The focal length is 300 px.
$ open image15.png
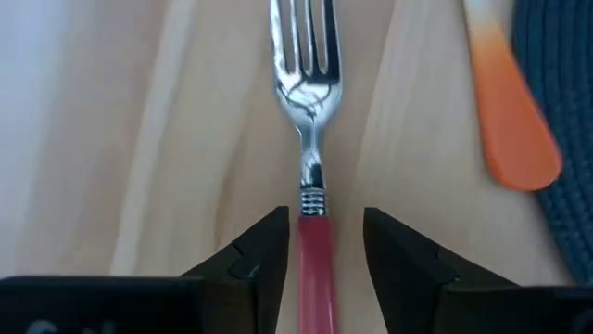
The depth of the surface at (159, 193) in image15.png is fourteen centimetres.
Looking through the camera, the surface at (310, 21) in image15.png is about twelve centimetres away.
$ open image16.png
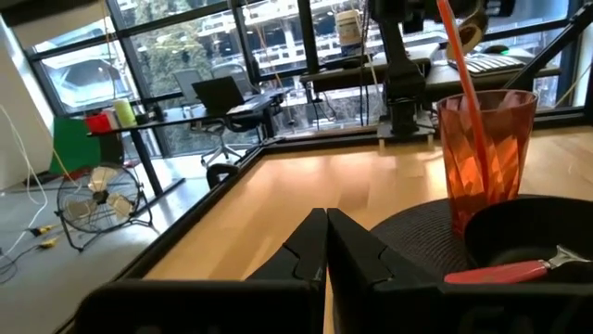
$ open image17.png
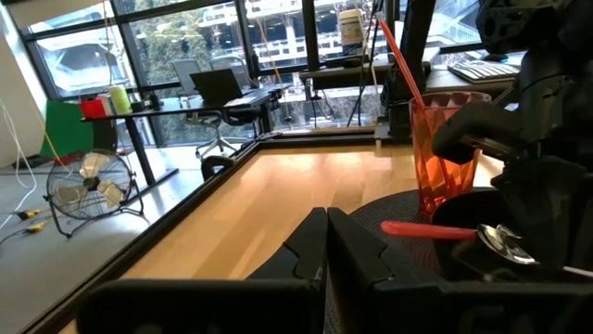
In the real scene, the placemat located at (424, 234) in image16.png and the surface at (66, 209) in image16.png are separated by two hundred seventy-one centimetres, point to point.
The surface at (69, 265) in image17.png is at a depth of one hundred ninety-one centimetres.
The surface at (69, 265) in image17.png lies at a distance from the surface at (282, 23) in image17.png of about two hundred eighty-one centimetres.
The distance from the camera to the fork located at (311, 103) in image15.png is twelve centimetres.
